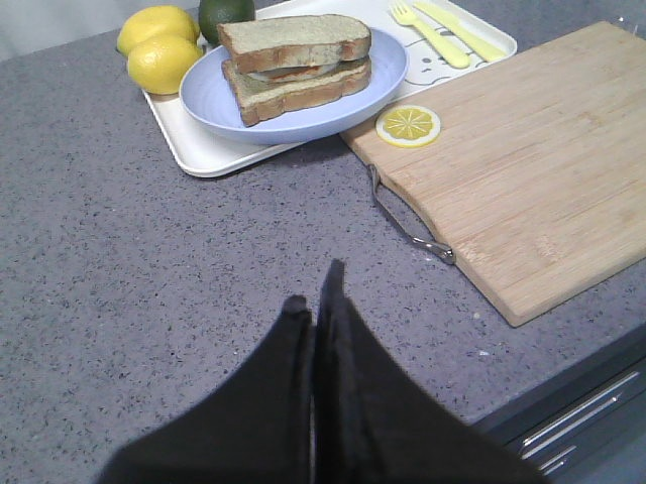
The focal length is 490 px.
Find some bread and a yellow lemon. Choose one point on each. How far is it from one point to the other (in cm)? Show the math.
Bread: pixel (267, 44), depth ≈ 44.5 cm
Yellow lemon: pixel (159, 59), depth ≈ 50.0 cm
Gap across the image ≈ 11.4 cm
Depth gap = 50.0 - 44.5 = 5.5 cm
Straight-line distance = √(gap across the image² + depth gap²) = √(11.4² + 5.5²) = 12.7 cm
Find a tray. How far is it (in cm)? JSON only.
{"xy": [205, 155], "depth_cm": 46.3}
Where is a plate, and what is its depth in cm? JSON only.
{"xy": [207, 98], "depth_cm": 50.6}
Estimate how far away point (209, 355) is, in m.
0.327
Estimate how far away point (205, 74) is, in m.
0.518
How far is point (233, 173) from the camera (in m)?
0.448
